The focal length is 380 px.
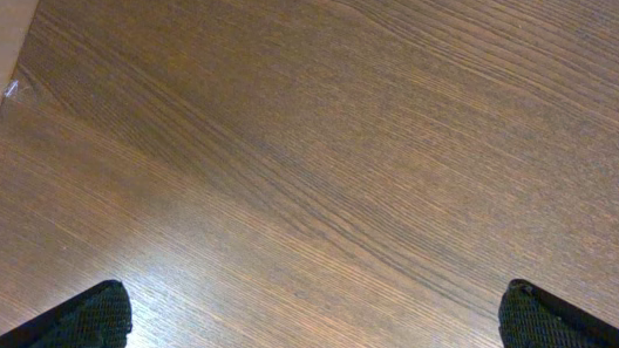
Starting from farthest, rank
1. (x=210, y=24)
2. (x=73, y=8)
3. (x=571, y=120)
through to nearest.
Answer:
(x=73, y=8), (x=210, y=24), (x=571, y=120)

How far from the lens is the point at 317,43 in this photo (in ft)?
0.979

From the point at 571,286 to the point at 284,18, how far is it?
0.300m

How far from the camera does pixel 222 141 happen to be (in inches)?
12.50

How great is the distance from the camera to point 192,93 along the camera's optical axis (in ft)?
1.048

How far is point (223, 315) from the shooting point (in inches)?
12.88

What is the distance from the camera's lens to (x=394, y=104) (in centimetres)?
29.1

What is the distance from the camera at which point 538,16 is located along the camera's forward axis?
0.269 metres

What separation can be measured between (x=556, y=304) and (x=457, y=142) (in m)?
0.223

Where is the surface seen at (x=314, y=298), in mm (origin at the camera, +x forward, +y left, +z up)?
(312, -4, -101)

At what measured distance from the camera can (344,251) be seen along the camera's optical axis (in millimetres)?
305

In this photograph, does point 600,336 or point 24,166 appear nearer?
point 600,336

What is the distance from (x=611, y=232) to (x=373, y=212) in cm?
17.2

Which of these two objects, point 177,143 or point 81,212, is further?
point 81,212

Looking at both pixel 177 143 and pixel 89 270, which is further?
pixel 89 270

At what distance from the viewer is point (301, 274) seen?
312mm

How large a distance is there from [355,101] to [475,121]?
0.091 meters

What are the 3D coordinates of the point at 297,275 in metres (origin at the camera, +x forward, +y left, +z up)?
(0.313, 0.010, -0.083)

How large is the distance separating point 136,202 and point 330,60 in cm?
20.5

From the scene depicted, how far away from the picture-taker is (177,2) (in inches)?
12.48

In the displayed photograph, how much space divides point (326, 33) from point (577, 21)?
0.183 metres

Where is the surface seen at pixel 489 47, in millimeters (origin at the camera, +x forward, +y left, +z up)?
(276, -134, 94)

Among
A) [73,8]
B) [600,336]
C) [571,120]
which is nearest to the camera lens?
[600,336]
